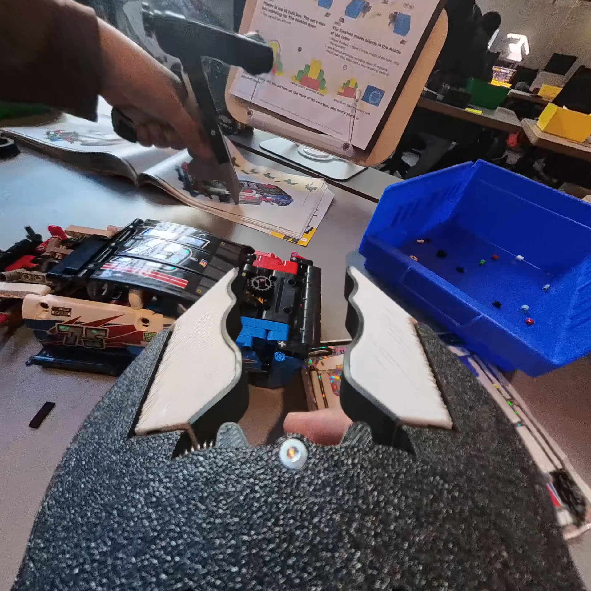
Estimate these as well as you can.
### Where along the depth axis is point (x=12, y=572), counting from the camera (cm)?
Around 11.9cm.

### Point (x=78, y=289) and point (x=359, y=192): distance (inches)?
Around 18.4in.

